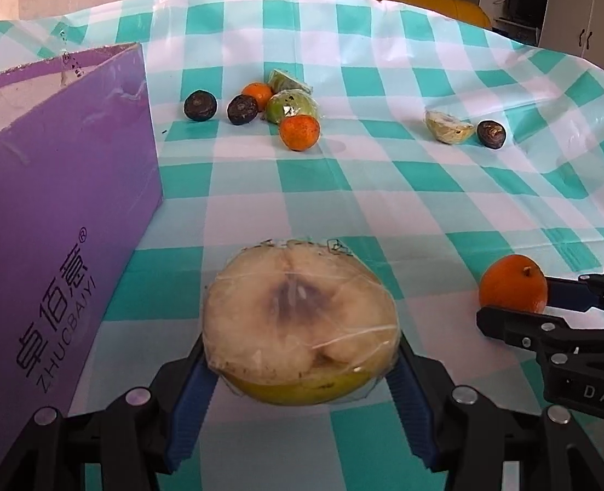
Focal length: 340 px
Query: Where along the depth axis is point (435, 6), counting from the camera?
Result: 116.0cm
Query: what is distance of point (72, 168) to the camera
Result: 11.4cm
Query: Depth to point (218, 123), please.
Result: 36.7cm
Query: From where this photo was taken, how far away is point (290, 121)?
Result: 30.0cm
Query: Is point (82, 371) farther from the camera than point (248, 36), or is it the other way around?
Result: Point (248, 36)
